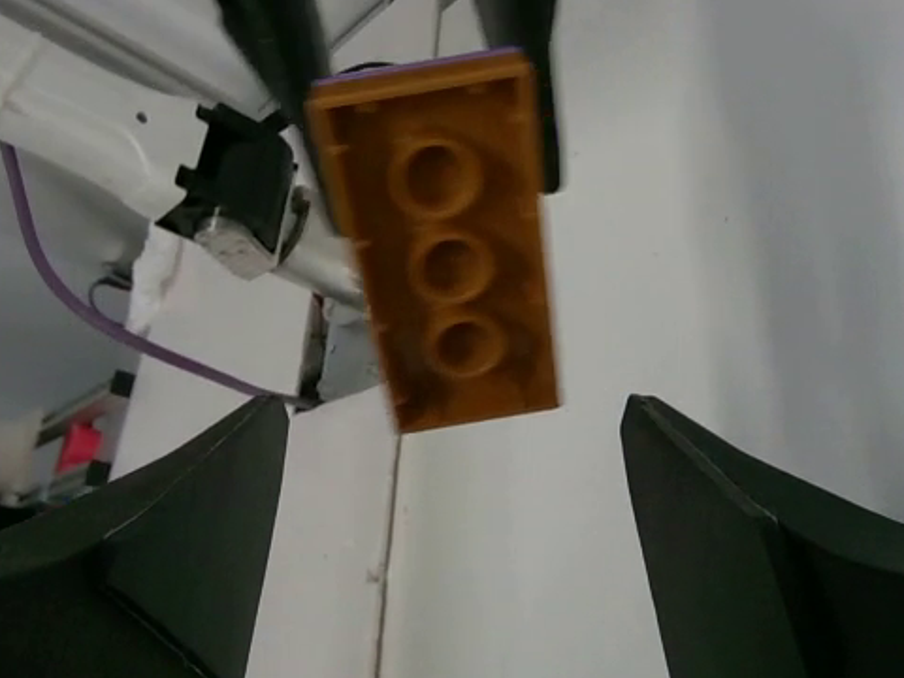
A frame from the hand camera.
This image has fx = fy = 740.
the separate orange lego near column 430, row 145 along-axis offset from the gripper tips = 0.3 in
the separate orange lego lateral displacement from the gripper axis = Left: 0.1 in
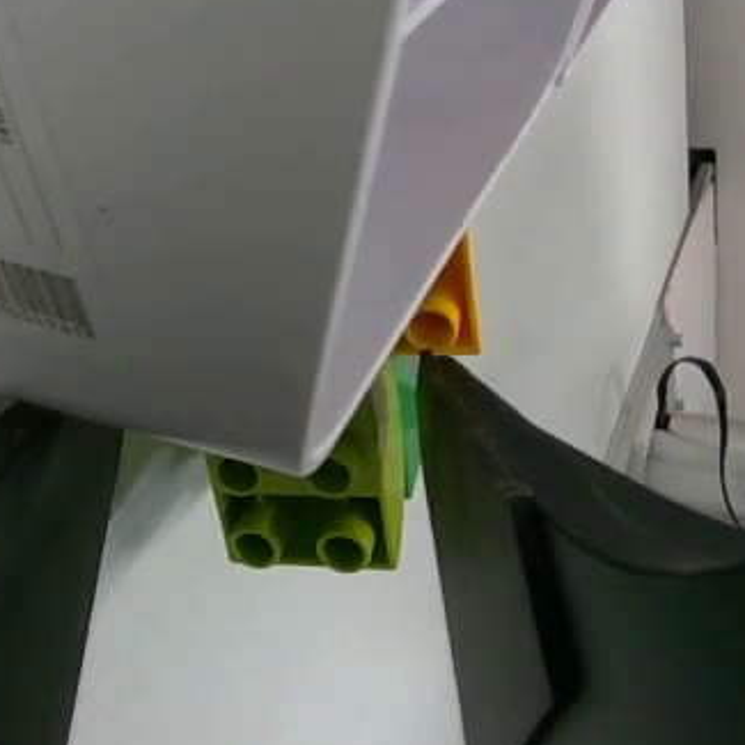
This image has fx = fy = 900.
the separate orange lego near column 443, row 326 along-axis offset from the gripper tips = 0.4 in
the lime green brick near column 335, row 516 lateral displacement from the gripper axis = Right: 0.5 in
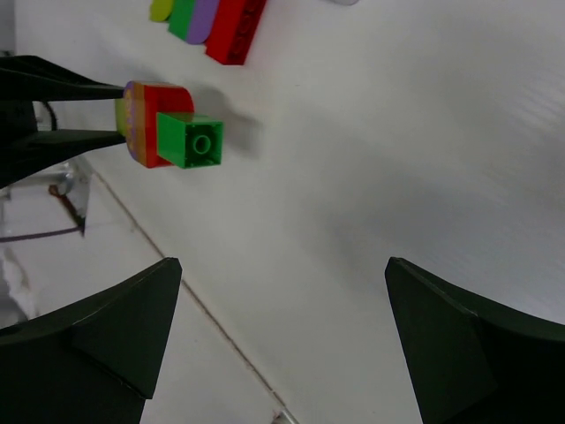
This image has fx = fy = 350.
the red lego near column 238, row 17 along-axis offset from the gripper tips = 7.4 in
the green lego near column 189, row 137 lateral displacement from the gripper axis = Left: 2.5 in
